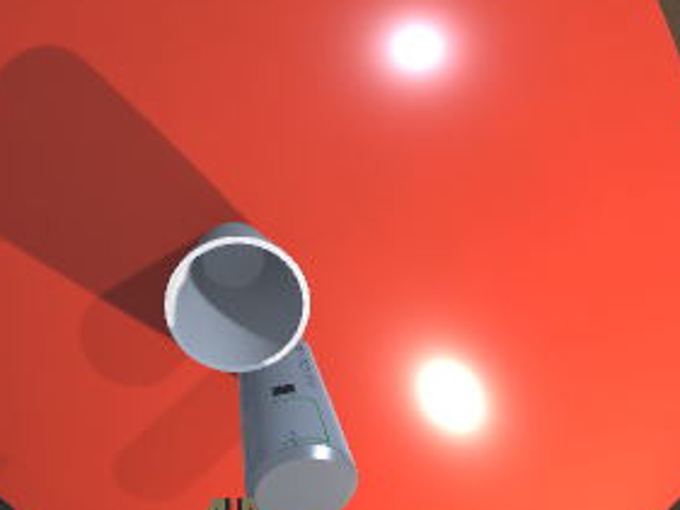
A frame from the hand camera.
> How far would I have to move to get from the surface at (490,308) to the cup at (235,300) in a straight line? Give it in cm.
I get 20 centimeters.
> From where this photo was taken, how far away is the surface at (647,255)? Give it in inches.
That's 15 inches.
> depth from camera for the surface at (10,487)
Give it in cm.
Estimated at 27 centimeters.
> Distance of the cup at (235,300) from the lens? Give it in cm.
26 centimeters or so.
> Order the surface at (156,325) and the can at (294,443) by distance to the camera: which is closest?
The can at (294,443) sits closer.
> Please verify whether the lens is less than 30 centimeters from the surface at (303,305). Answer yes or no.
yes
